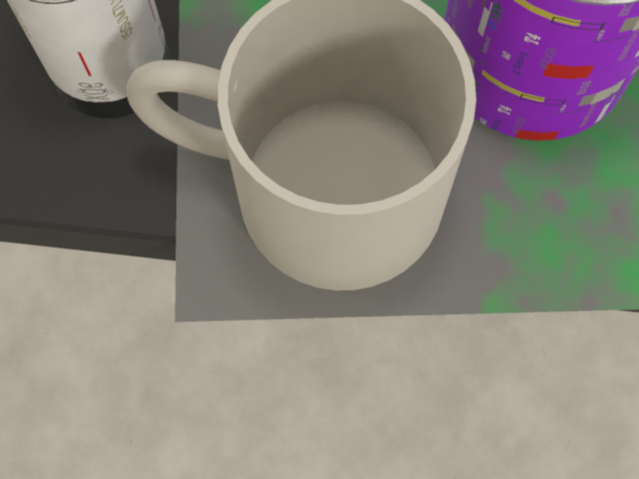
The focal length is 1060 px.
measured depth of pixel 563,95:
36.2 centimeters
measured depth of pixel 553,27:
32.1 centimeters
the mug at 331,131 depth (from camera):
40.3 centimeters
